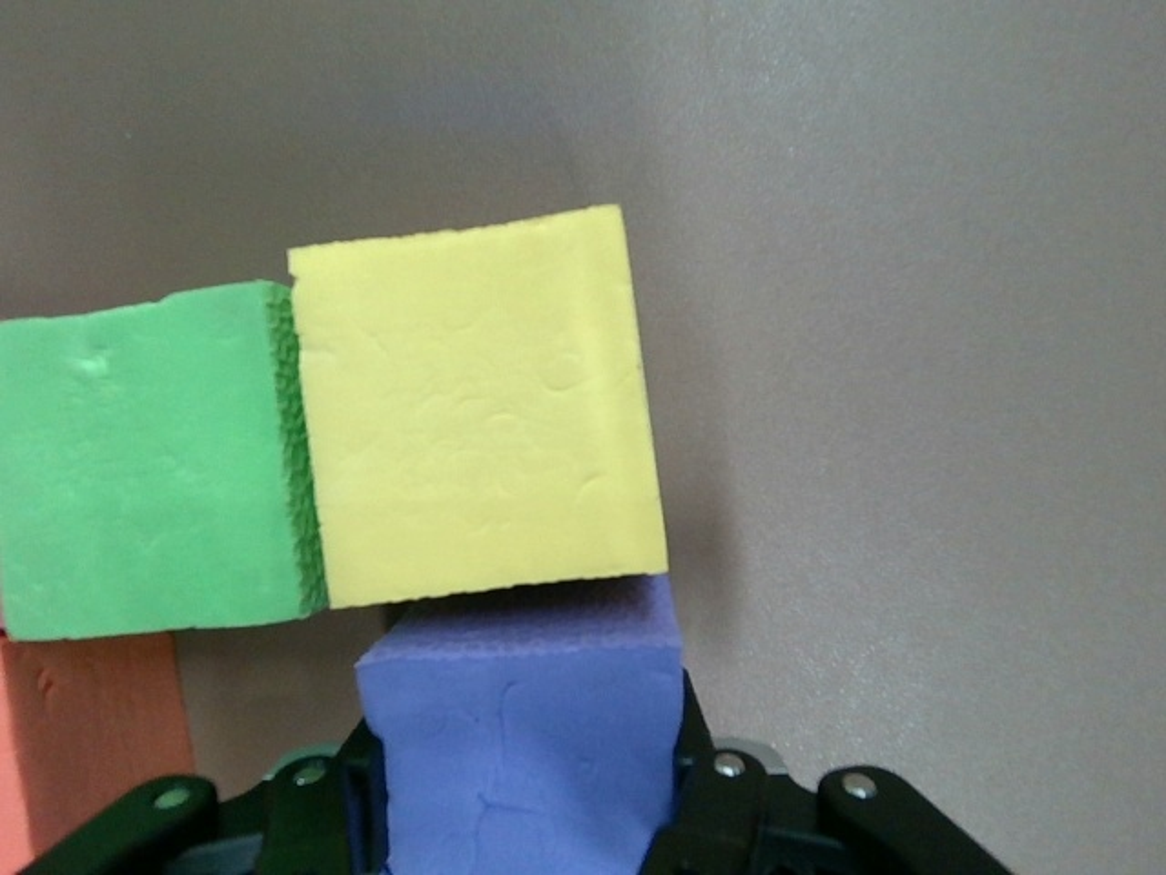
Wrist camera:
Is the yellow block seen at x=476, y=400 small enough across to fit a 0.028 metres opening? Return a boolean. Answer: False
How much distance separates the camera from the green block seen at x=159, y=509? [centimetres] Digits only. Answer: 12.6
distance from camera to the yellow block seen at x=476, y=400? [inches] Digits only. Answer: 4.8
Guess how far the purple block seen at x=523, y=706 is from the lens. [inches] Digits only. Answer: 4.8
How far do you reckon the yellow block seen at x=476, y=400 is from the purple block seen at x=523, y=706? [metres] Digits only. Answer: 0.054
